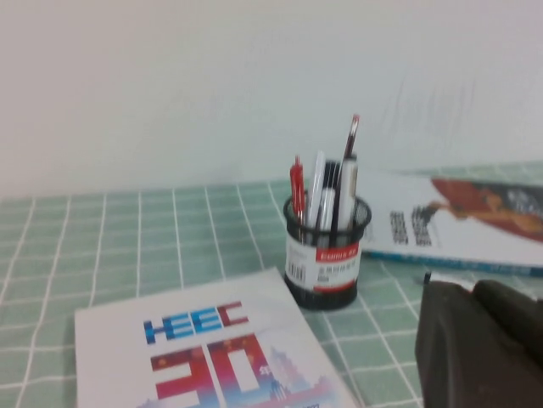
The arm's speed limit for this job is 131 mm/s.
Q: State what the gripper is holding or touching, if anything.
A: The gripper does not appear to be holding anything, though only a dark, blurry part at the right edge is in view.
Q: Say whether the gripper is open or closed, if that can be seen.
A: It can't be told, because only a dark, blurry part is visible at the right edge.
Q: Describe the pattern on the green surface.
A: The green surface has a grid of pale lines.
Q: So how far is the pen holder at (327, 256) from the red pen at (296, 186)? A rough figure will do. Say it as you would aloud.
A: Eighty-one millimetres.
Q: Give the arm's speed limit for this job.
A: 131 mm/s
